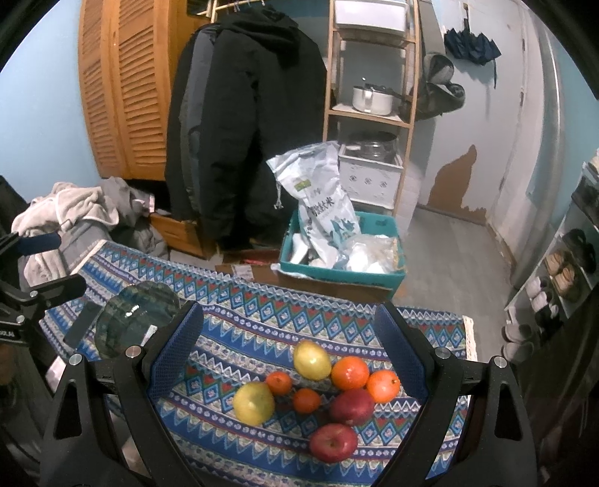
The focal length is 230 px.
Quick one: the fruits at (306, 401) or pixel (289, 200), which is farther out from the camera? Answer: The farther one is pixel (289, 200).
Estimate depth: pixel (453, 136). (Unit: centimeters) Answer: Estimated at 110.4 cm.
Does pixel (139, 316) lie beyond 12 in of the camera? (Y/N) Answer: Y
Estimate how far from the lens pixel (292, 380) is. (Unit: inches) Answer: Estimated at 14.6 in.
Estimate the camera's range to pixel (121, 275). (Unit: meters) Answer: Approximately 0.533 m.
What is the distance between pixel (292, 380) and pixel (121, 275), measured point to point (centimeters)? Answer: Roughly 54.0 cm in a straight line.
